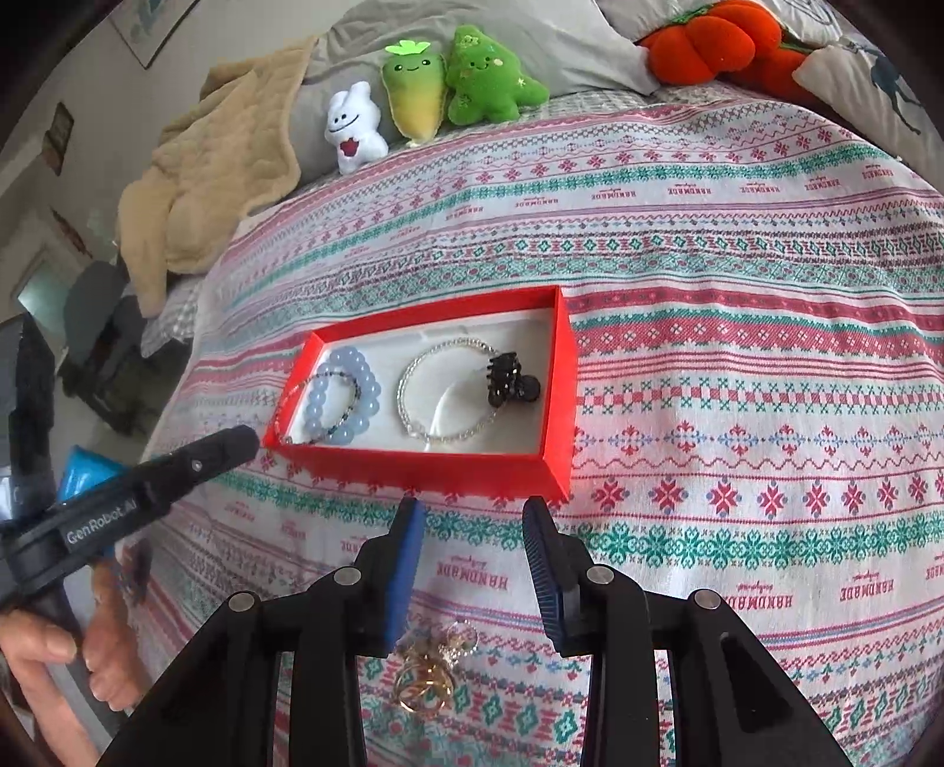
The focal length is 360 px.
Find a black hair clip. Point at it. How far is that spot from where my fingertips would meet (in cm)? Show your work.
Where the fingertips would meet: at (477, 516), depth ≈ 12.9 cm
Black hair clip: at (506, 382), depth ≈ 15.6 cm
Forward = object depth - fingertip depth = 15.6 - 12.9 = 2.7 cm
Right of the fingertips ≈ 1.3 cm
Down from the fingertips ≈ -5.1 cm
Straight-line distance = √(forward² + right² + down²) = √(2.7² + 1.3² + (-5.1)²) = 5.9 cm
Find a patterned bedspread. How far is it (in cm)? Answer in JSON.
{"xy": [745, 262], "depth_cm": 18.7}
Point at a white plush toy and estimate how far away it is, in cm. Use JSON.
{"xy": [352, 112], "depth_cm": 45.0}
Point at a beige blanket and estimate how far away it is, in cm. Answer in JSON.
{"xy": [224, 161], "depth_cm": 59.2}
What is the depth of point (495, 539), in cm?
16.7
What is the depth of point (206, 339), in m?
0.461
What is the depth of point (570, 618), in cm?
6.6
